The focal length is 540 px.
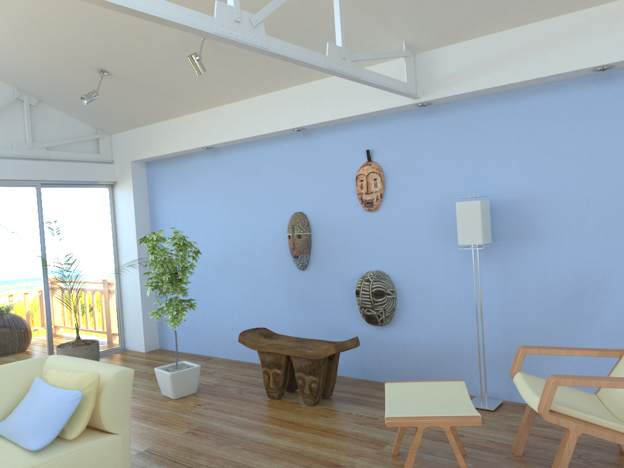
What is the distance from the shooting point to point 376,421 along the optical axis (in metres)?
3.66

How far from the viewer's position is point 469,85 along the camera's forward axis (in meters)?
3.72

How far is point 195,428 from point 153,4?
2.78 metres

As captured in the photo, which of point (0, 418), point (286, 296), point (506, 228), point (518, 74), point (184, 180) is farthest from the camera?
point (184, 180)

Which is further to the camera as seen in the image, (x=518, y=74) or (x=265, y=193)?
(x=265, y=193)

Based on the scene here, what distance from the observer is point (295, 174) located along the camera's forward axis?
4.96 metres

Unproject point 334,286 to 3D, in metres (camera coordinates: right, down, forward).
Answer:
(0.20, 0.47, 4.77)

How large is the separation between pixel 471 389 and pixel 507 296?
775 millimetres

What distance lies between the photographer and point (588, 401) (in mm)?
2833

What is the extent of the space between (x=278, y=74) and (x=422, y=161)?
1411 mm

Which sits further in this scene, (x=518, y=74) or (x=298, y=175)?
(x=298, y=175)

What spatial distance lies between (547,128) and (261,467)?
281 centimetres

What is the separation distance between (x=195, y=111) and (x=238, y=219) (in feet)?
3.81

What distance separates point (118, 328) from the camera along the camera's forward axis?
21.1ft

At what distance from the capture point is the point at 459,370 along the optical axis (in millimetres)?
4100

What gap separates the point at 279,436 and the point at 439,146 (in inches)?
93.3

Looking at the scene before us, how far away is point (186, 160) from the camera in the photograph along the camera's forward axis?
5.88 metres

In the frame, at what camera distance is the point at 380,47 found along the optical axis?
12.9 feet

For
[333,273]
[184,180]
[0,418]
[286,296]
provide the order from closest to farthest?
[0,418], [333,273], [286,296], [184,180]

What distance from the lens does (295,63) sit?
2871 millimetres

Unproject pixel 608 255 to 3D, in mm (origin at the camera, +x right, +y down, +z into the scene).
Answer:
(1887, 134, 3440)

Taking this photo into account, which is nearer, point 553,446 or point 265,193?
point 553,446

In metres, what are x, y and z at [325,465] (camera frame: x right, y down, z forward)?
(0.08, 1.31, 3.06)
